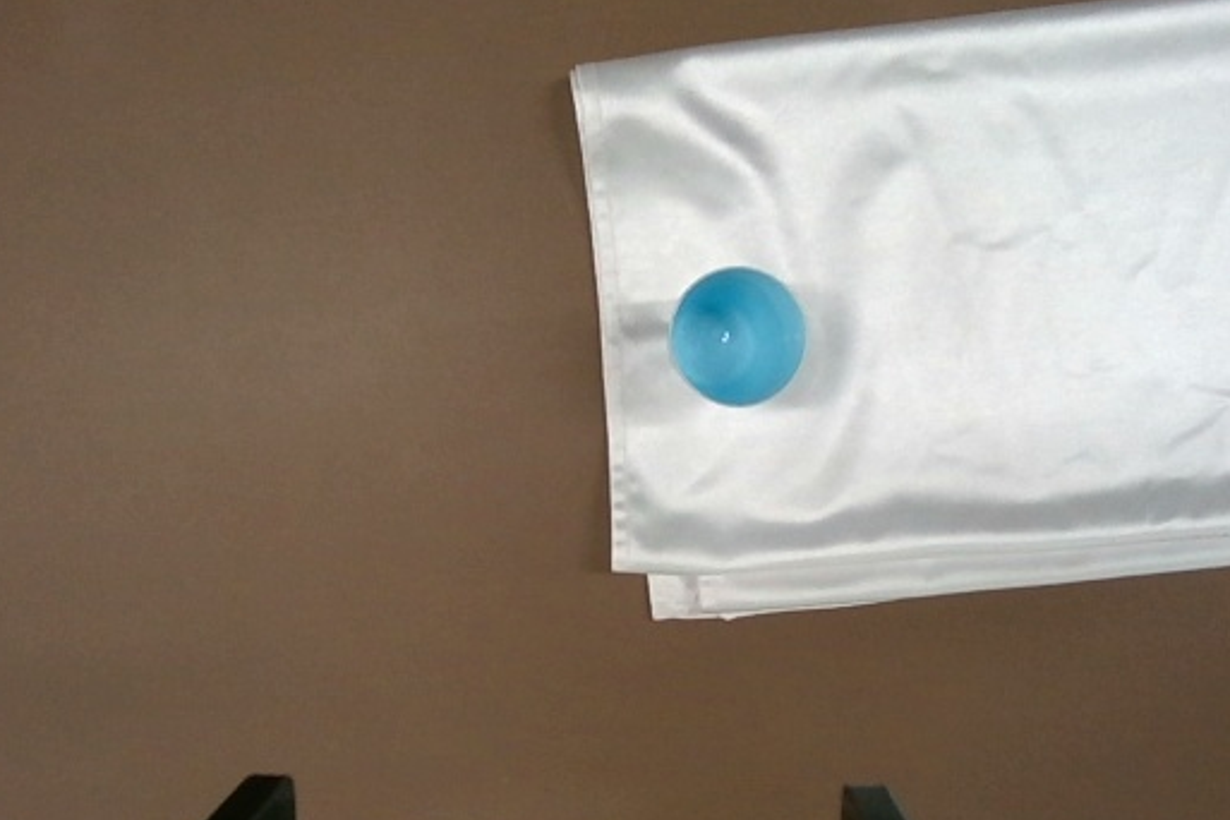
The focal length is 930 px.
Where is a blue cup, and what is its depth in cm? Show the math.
Pixel: (734, 334)
Edges: (690, 287), (785, 382)
Size in the image = √((785 - 690)² + (382 - 287)²) = 134 px
True size ≈ 7.3 cm
Depth = focal length × true size / size in the image = 930 × 7.3 / 134 = 50.7 cm
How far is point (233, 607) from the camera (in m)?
0.618
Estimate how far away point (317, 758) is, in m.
0.628
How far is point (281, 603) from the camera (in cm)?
61.6
